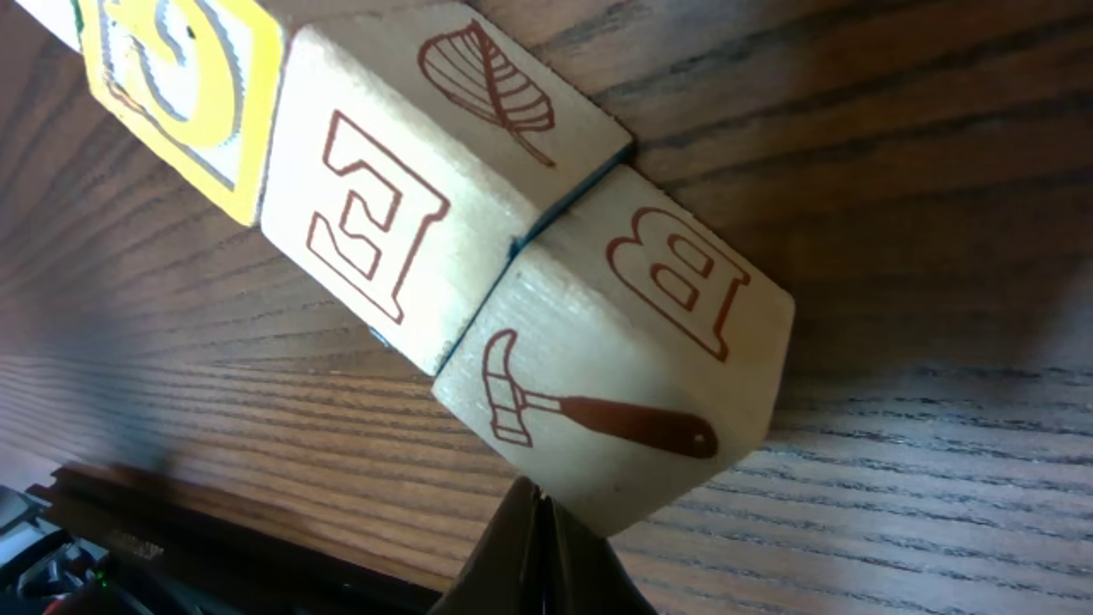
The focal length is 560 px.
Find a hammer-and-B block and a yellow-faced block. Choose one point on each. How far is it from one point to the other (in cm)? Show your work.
Hammer-and-B block: pixel (632, 376), depth ≈ 5.7 cm
Yellow-faced block: pixel (173, 86), depth ≈ 6.3 cm
Offset across the image ≈ 6.1 cm
Depth offset = 6.3 − 5.7 = 0.6 cm
Total distance = √(offset across the image² + depth offset²) = √(6.1² + 0.6²) = 6.1 cm
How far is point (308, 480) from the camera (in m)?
0.179
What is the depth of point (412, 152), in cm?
5.4
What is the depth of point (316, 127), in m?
0.058
